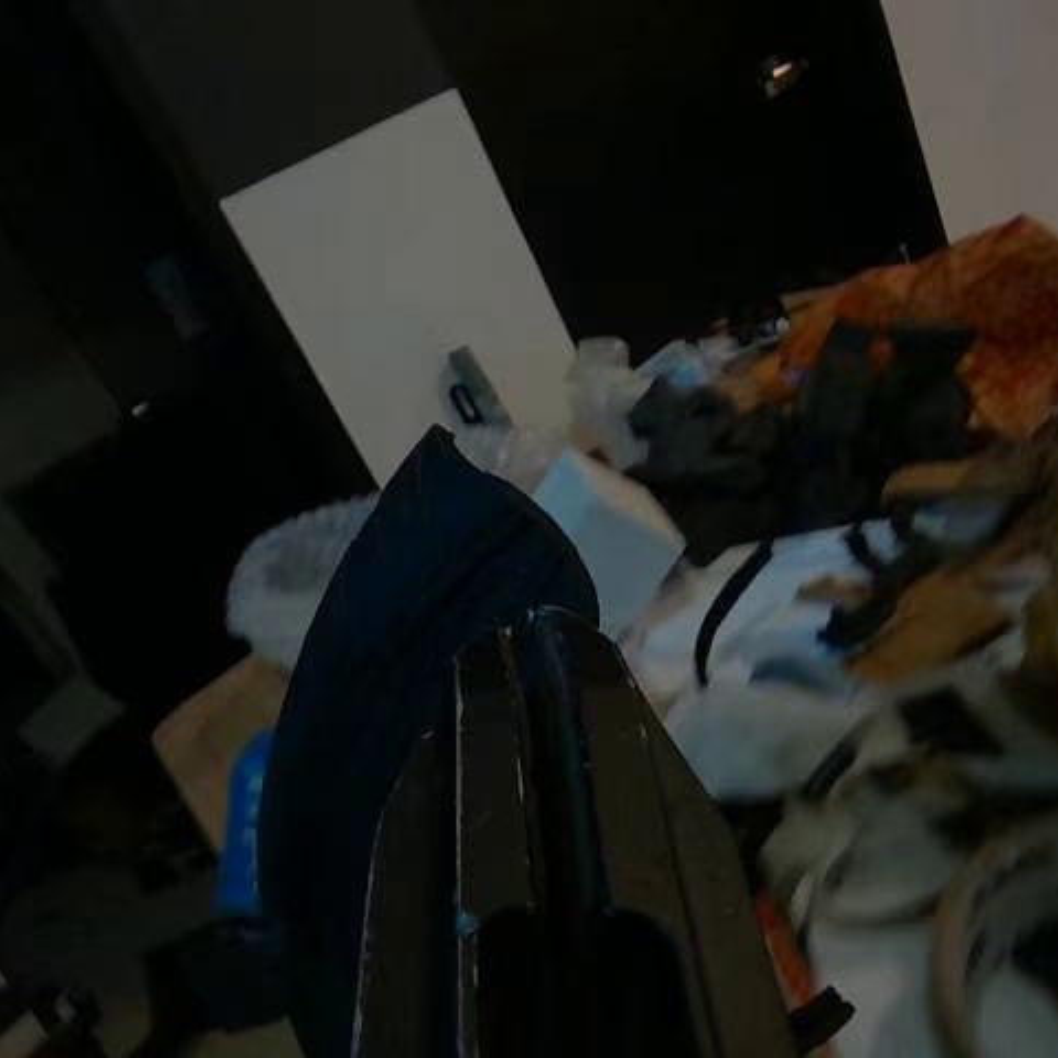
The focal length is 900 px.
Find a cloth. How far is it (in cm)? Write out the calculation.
Location: (380, 642)
Edge pixels: (276, 927), (524, 495)
Apparent span = sqrt((524 - 276)**2 + (927 - 495)**2) = 498 px
Physical span ~ 7.1 cm
Depth = focal length * physical span / apparent span = 900 * 7.1 / 498 = 12.8 cm
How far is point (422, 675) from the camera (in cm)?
11.9
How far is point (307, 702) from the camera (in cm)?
12.5
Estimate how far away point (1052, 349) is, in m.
0.542
